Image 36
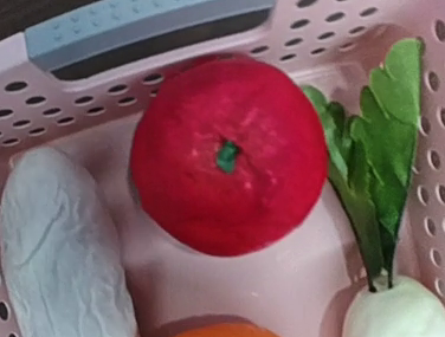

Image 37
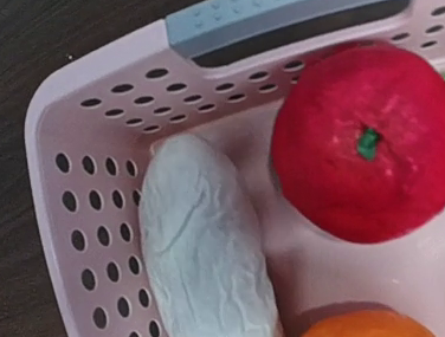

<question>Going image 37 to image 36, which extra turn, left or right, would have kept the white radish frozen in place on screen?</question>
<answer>left</answer>
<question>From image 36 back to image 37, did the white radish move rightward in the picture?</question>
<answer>yes</answer>
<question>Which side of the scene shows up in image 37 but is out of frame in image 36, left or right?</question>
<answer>left</answer>
